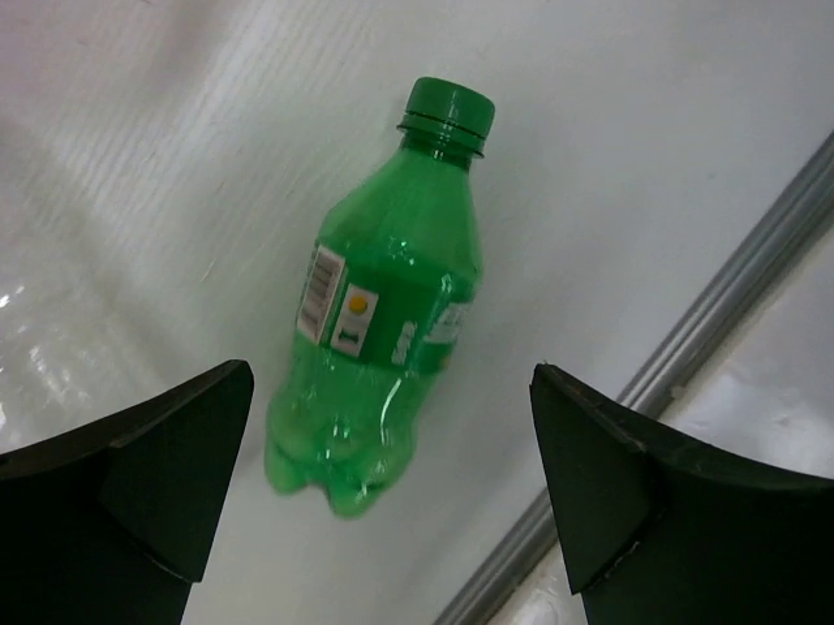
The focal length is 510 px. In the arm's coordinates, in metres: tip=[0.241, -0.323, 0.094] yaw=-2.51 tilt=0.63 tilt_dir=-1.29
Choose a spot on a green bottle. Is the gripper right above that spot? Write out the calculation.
Green bottle: pixel (395, 263)
Going straight down, the gripper lands at: (376, 351)
Offset right in the picture ≈ 0.007 m
Offset up in the picture ≈ 0.028 m
Picture right, in the arm's axes = (cos(yaw), sin(yaw)) = (cos(-2.51), sin(-2.51)) = (-0.807, -0.590)
Picture up, in the arm's axes = (-sin(yaw), cos(yaw)) = (0.590, -0.807)
Move = offset right * picture right + offset up * picture up = 0.007 * (-0.807, -0.590) + 0.028 * (0.590, -0.807) = (0.011, -0.027) m
Target = tip + move = (0.241, -0.323) + (0.011, -0.027) = (0.252, -0.350) m
Length of the move = sqrt(0.011^2 + (-0.027)^2) = 0.029 m
Lined up (within 0.02 m)? 0.029 >= 0.02, so no
